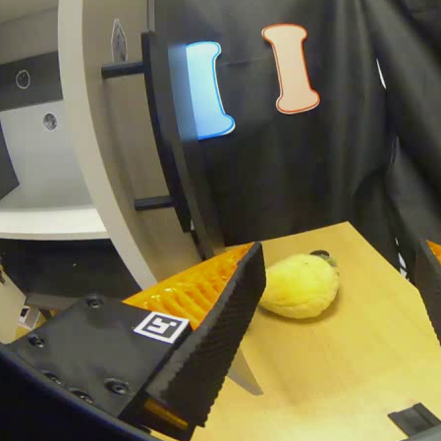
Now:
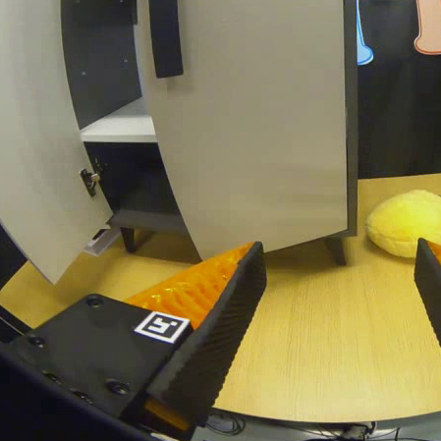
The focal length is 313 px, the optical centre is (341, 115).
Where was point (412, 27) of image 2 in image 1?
[272, 88]
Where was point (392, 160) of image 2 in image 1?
[273, 222]
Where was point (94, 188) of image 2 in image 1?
[2, 275]
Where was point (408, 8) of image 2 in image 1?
[267, 67]
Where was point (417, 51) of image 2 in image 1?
[280, 112]
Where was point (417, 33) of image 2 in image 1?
[279, 93]
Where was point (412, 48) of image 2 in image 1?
[274, 110]
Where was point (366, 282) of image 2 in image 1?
[268, 349]
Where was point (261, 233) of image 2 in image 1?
hidden
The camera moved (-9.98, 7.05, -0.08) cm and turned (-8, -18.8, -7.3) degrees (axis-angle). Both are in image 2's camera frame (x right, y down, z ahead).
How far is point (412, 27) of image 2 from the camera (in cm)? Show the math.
Same point in image 1: (272, 88)
Lens distortion: too large to triangulate
Depth by eye ≈ 92.8 cm
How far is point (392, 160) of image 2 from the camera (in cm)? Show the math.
Same point in image 1: (273, 222)
Lens distortion: too large to triangulate
Depth by eye ≈ 103.6 cm
